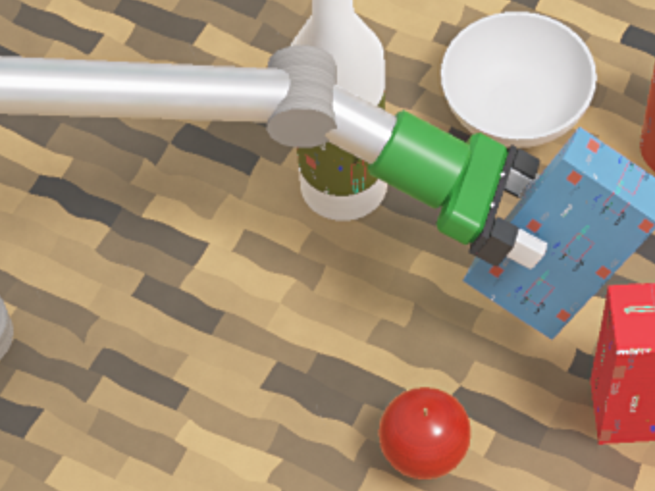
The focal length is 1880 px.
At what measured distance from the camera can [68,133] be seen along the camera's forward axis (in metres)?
1.69

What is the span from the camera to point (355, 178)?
5.180ft

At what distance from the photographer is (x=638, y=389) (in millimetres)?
1431

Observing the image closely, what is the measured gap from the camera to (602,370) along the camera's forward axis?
4.818 ft

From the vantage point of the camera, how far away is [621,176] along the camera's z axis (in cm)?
138.4

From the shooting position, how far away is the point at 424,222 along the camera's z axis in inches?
64.20

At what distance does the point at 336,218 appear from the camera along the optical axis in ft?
5.36
